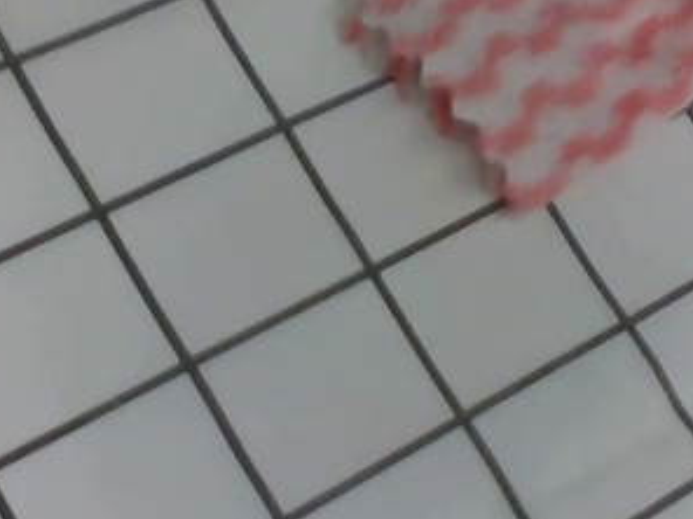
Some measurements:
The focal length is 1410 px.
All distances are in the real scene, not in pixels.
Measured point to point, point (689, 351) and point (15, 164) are 16 centimetres apart.
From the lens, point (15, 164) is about 32 centimetres away.
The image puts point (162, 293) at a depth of 31 centimetres.
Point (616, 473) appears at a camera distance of 32 centimetres.
